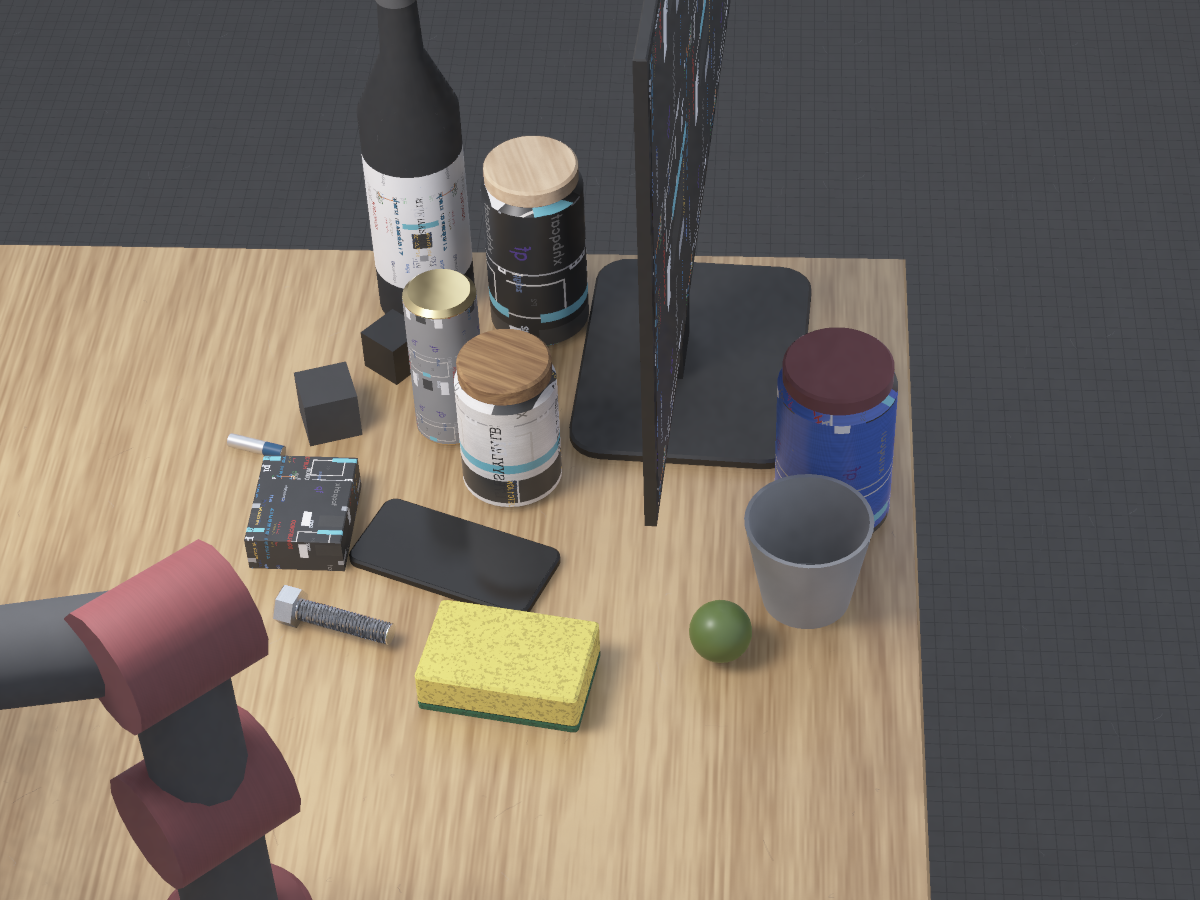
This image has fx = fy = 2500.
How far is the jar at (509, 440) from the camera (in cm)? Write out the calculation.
Actual size ≈ 13.0 cm
Opposite edges: (501, 329), (514, 506)
Apparent size = √((514 - 501)² + (506 - 329)²) = 177 px
Depth = focal length × actual size / apparent size = 2500 × 13.0 / 177 = 183.6 cm
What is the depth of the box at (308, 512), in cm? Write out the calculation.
Actual size ≈ 7.4 cm
Opposite edges: (251, 511), (355, 514)
Apparent size = √((355 - 251)² + (514 - 511)²) = 104 px
Depth = focal length × actual size / apparent size = 2500 × 7.4 / 104 = 177.9 cm
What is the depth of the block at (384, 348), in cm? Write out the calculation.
Actual size ≈ 4.7 cm
Opposite edges: (381, 317), (388, 379)
Apparent size = √((388 - 381)² + (379 - 317)²) = 62 px
Depth = focal length × actual size / apparent size = 2500 × 4.7 / 62 = 189.5 cm
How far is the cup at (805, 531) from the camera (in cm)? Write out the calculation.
Actual size ≈ 10.4 cm
Opposite edges: (776, 619), (824, 476)
Apparent size = √((824 - 776)² + (619 - 476)²) = 151 px
Depth = focal length × actual size / apparent size = 2500 × 10.4 / 151 = 172.2 cm
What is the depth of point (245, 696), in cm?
169.3
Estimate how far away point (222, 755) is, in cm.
137.7
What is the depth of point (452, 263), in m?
1.917
